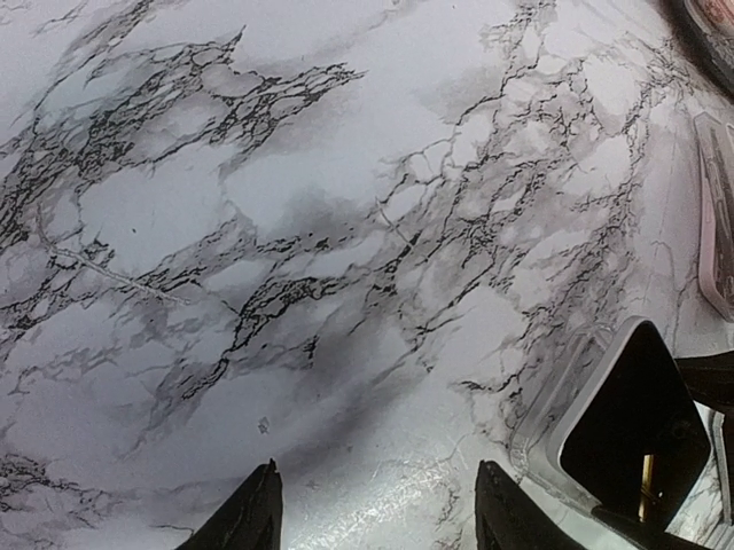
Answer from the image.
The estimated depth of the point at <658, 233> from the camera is 7.4 inches.
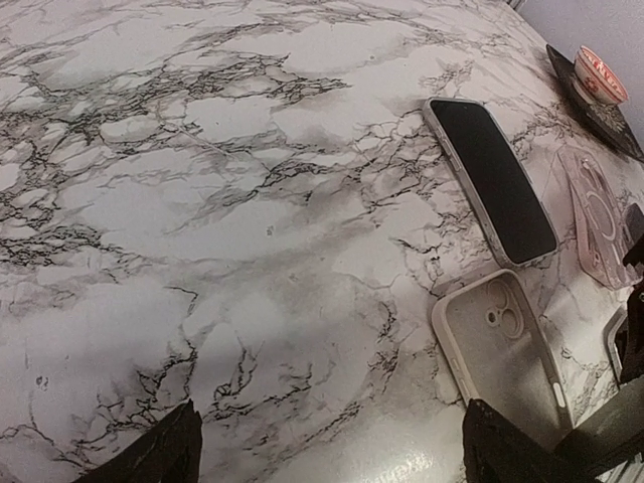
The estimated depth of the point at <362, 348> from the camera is 6.6 inches.
